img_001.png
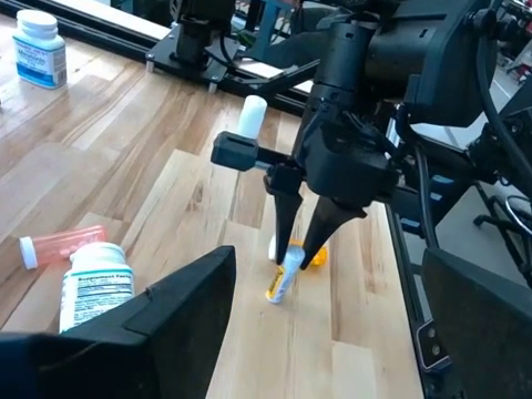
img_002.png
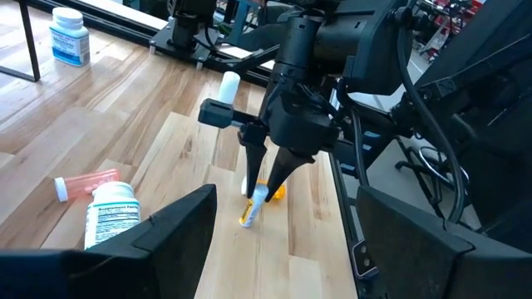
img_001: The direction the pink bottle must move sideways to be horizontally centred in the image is right.
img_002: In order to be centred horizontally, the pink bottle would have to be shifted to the right.
